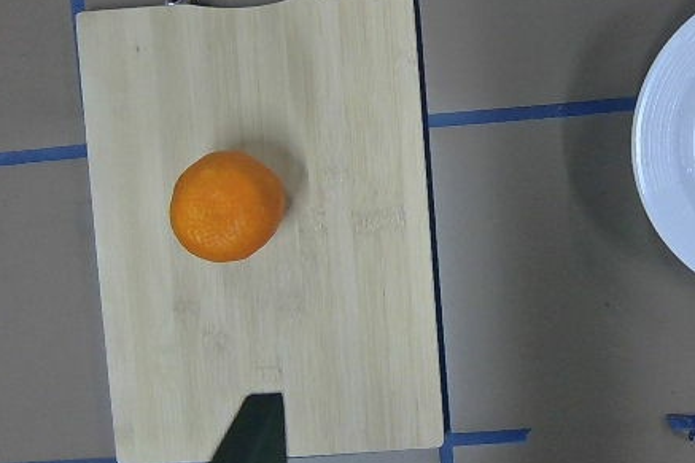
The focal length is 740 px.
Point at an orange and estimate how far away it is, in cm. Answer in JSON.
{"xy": [228, 207], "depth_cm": 46.5}
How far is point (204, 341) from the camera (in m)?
0.542
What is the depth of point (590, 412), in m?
0.548
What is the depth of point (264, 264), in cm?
53.8
